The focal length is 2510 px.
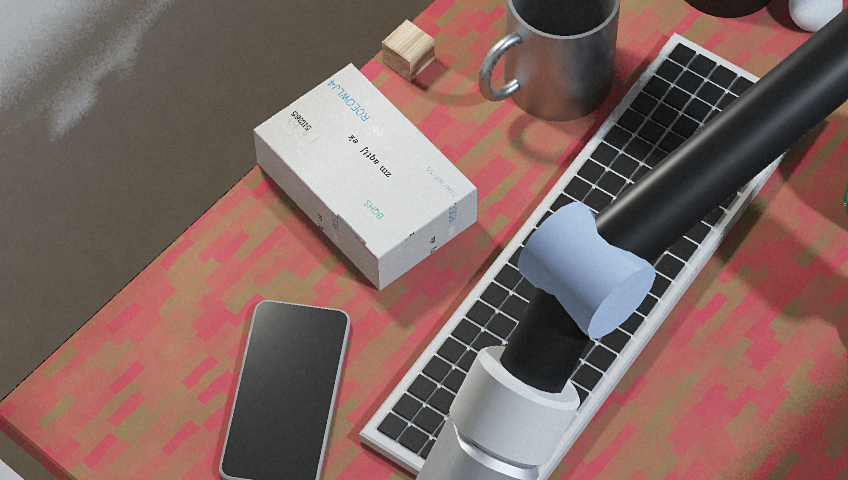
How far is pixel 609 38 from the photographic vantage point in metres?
1.911

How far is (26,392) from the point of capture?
1856 mm

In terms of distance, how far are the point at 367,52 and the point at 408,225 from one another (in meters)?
0.954

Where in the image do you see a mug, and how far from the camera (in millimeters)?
[555, 61], 1907 millimeters

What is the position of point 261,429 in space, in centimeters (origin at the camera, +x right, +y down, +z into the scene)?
(-11.8, 13.8, 182.9)

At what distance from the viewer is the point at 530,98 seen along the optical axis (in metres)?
1.961

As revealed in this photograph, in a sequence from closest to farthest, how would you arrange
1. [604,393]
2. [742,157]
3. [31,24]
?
[742,157] < [604,393] < [31,24]

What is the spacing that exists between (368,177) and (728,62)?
31.2 cm

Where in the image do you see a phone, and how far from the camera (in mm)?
(285, 393), 1844 mm

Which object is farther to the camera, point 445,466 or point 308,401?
point 308,401

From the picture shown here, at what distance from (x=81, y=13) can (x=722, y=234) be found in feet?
2.236

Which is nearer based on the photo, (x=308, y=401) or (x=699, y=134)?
(x=699, y=134)

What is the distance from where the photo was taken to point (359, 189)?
1888mm

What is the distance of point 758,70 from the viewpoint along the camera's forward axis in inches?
78.74

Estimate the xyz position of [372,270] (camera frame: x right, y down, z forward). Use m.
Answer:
(-0.039, 0.023, 1.883)

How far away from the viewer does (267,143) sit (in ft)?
6.268

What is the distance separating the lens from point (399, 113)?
1.923m

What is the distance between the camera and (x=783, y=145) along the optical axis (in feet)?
4.637

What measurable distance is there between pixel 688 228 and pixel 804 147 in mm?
573
